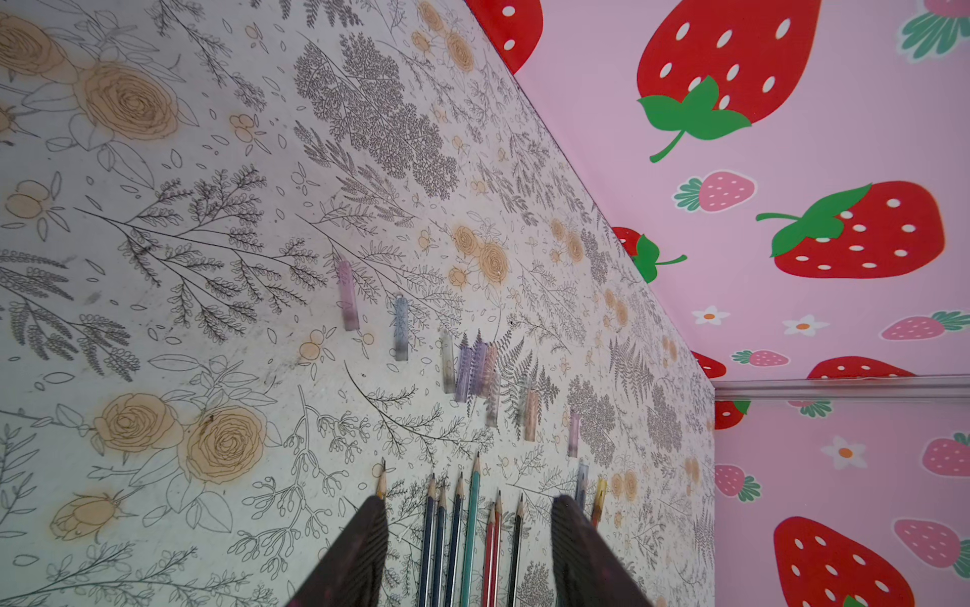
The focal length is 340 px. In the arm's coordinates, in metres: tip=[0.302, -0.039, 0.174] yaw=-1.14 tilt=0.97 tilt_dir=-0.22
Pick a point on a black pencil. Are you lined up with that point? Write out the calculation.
Black pencil: at (429, 507)
Where the gripper would land if lowered straight down: (302, 453)
Offset right in the image ≈ 0.095 m
Offset up in the image ≈ -0.043 m
Image right, in the arm's axes = (cos(yaw), sin(yaw)) = (cos(-1.14), sin(-1.14)) = (0.418, -0.909)
Image up, in the arm's axes = (-sin(yaw), cos(yaw)) = (0.909, 0.418)
Move = offset right * image right + offset up * image up = 0.095 * (0.418, -0.909) + (-0.043) * (0.909, 0.418) = (0.001, -0.104) m
Goal = tip + move = (0.302, -0.039) + (0.001, -0.104) = (0.303, -0.143) m
Length of the move = sqrt(0.001^2 + (-0.104)^2) = 0.104 m
Lined up (within 0.02 m)? 0.104 >= 0.02, so no
